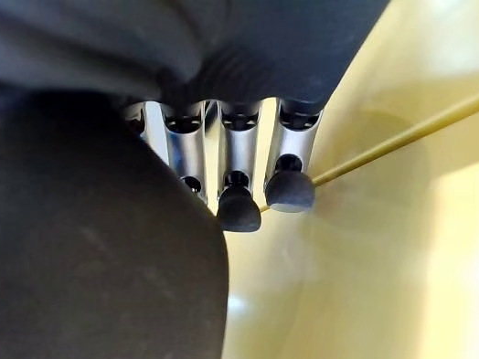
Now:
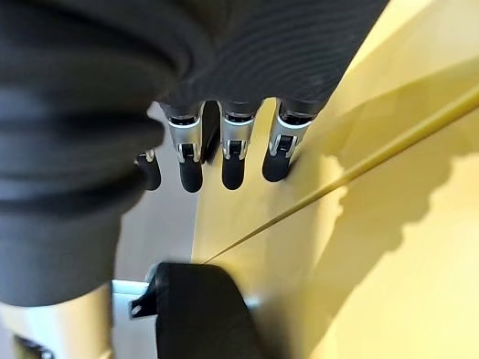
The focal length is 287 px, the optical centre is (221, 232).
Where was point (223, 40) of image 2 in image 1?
on the gripper
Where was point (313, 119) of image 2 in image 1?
on the gripper
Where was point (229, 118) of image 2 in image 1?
on the gripper
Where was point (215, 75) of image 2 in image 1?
on the gripper
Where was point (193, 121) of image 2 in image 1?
on the gripper
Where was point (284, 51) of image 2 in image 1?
on the gripper
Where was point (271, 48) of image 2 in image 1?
on the gripper
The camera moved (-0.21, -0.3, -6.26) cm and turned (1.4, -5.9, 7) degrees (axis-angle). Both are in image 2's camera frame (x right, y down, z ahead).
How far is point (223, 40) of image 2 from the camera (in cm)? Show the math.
Match in image 1: it moves with the camera, so can't triangulate
Depth ~ 6.6 cm
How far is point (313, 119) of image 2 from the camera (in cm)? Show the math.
Match in image 1: it moves with the camera, so can't triangulate
Depth ~ 11.3 cm
